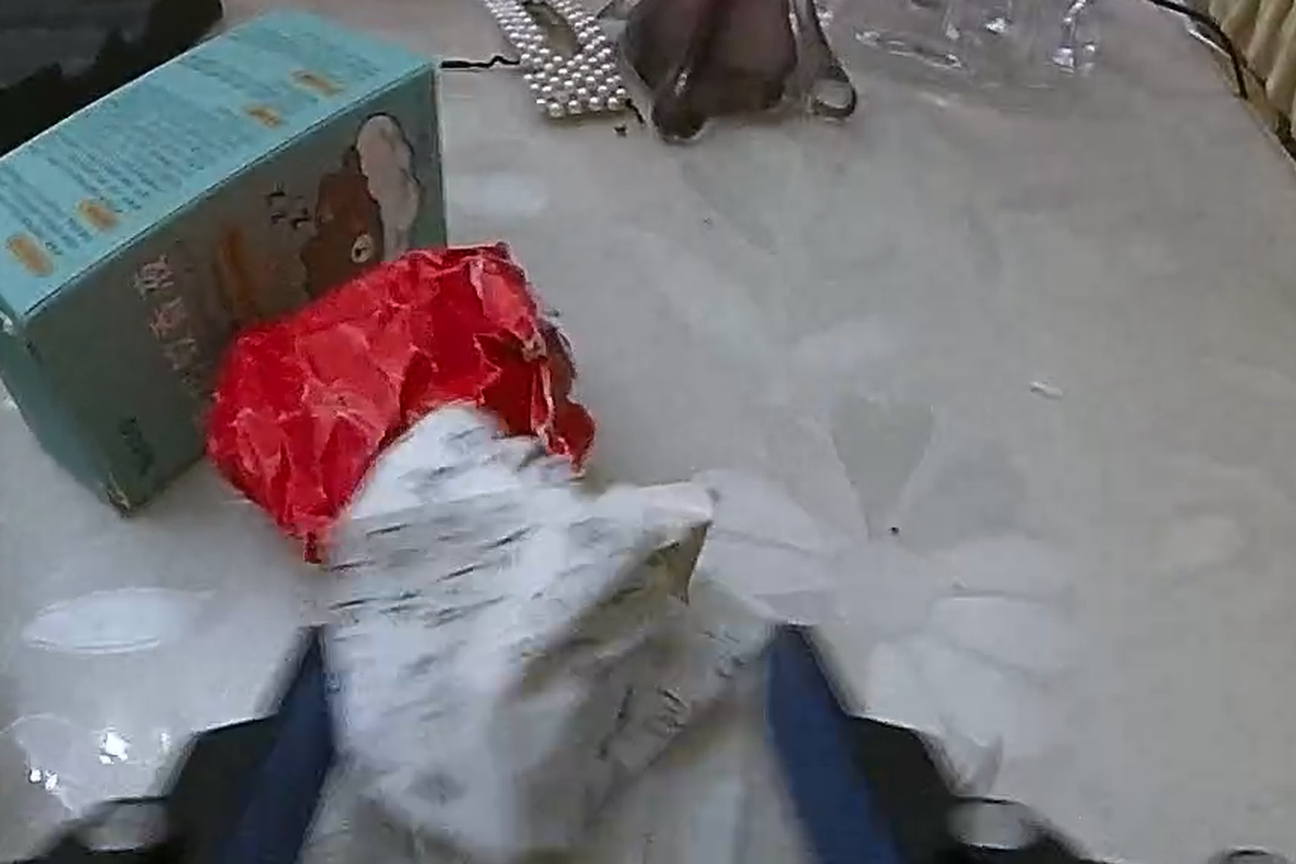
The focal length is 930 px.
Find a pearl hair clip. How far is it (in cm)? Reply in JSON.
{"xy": [564, 59], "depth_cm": 23.9}
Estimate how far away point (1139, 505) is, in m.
0.158
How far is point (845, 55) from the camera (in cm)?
25.8
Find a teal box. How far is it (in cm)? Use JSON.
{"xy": [181, 232], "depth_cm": 13.5}
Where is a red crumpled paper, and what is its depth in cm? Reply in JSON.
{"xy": [379, 379], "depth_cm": 12.7}
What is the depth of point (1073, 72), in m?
0.269
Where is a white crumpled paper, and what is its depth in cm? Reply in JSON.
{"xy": [532, 670], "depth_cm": 10.1}
